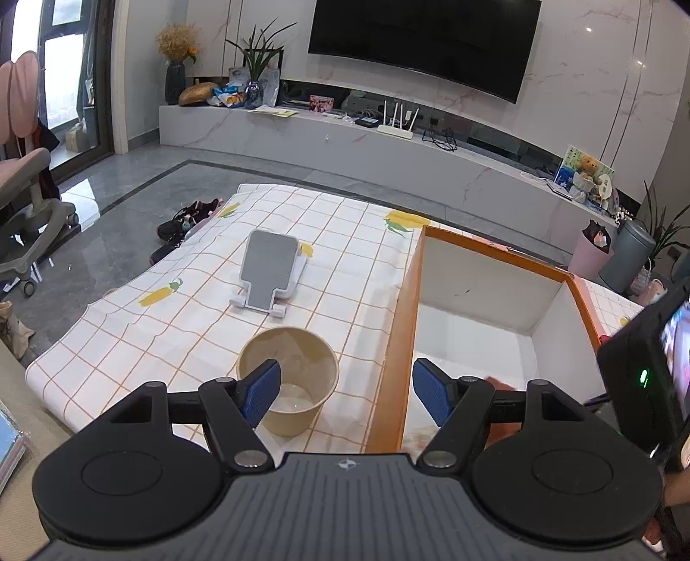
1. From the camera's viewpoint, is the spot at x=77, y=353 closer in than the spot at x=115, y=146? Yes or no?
yes
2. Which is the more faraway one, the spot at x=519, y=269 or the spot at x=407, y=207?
the spot at x=407, y=207
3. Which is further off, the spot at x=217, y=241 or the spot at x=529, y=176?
the spot at x=529, y=176
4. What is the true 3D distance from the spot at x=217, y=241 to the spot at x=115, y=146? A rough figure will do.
2.1 metres
